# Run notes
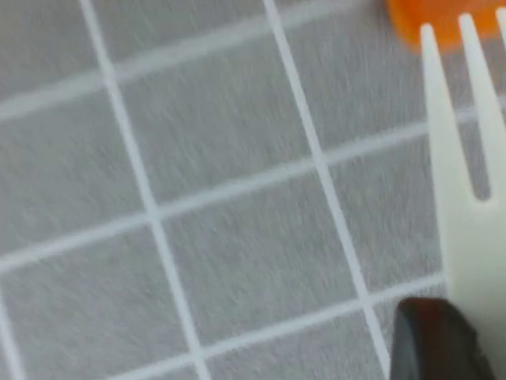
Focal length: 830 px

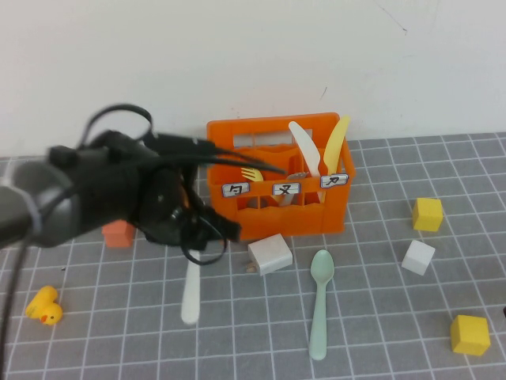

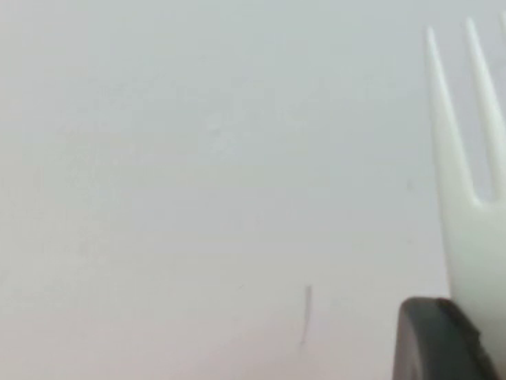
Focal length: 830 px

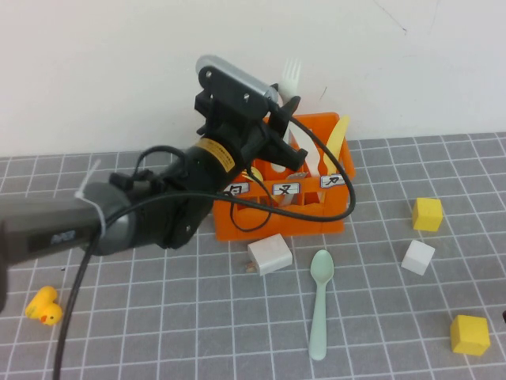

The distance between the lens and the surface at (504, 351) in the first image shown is 12 cm.
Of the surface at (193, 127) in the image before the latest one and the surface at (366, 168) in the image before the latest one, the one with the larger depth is the surface at (366, 168) in the image before the latest one.
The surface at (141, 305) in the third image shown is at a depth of 30 cm.
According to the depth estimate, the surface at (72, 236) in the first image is 24 cm from the camera.
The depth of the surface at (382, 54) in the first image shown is 24 cm.
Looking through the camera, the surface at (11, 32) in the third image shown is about 25 cm away.
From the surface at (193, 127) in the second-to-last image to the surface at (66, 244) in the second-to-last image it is 6 cm.
